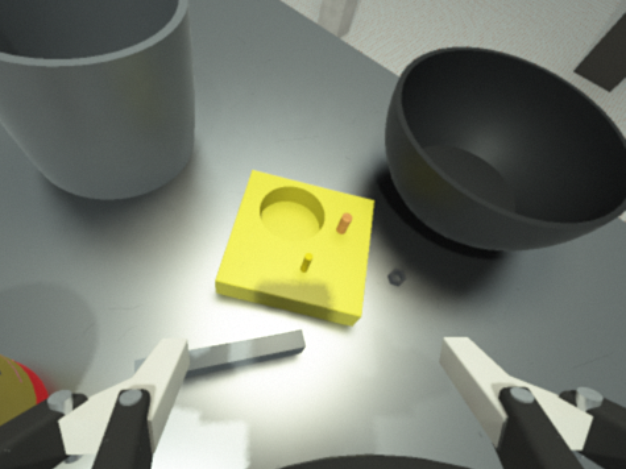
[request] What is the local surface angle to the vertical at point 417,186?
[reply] 12 deg.
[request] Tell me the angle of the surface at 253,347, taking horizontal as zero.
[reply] 0 deg.
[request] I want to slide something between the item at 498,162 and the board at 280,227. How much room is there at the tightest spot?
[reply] 17 mm.
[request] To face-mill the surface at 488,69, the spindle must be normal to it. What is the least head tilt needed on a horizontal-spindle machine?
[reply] 6 deg.
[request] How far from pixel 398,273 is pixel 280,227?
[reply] 82 mm.
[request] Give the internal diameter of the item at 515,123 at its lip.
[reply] 143 mm.
